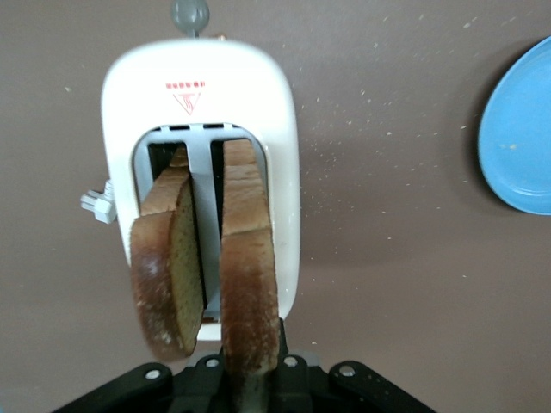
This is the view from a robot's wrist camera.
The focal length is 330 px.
* **estimated depth of the spot at (x=100, y=312):** 0.442 m
* **straight-line distance the spot at (x=100, y=312) to the spot at (x=486, y=93):** 0.539 m
* **the spot at (x=51, y=42) observed depth:** 0.334 m
* **estimated depth of the spot at (x=510, y=332):** 0.463 m
* **the spot at (x=182, y=120)-to-spot at (x=55, y=324) depth gap:** 0.239 m
* **the spot at (x=486, y=93)/the spot at (x=535, y=319) farther from lens:** the spot at (x=535, y=319)
